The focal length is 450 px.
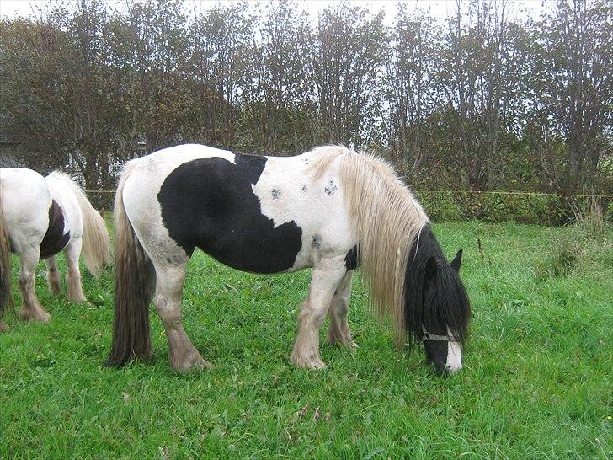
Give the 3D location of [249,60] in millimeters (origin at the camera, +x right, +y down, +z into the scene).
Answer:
(-1720, -5136, 13586)

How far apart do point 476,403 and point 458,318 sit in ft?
2.01

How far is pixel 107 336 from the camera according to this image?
4277 millimetres

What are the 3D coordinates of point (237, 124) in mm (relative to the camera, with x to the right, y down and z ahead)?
(-2162, -3289, 13969)

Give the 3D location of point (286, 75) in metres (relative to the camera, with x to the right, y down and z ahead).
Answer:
(-0.59, -4.63, 13.46)

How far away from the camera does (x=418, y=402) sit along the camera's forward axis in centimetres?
299

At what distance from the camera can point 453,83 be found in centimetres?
1304

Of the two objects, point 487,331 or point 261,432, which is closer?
point 261,432

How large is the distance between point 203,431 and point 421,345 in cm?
202

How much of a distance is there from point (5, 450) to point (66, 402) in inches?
21.6

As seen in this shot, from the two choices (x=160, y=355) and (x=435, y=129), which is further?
(x=435, y=129)

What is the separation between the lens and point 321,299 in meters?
3.62

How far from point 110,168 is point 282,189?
12312 millimetres

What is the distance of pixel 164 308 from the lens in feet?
11.5

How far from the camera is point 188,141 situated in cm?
1420

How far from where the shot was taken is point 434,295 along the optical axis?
3355 millimetres

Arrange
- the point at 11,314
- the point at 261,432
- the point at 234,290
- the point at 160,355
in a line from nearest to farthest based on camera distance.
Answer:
the point at 261,432 < the point at 160,355 < the point at 11,314 < the point at 234,290

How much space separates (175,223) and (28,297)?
99.0 inches

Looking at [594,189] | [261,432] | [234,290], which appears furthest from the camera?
[594,189]

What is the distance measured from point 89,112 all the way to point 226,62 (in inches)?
174

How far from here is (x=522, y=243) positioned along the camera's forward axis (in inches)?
336

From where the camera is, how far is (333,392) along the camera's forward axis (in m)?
3.12
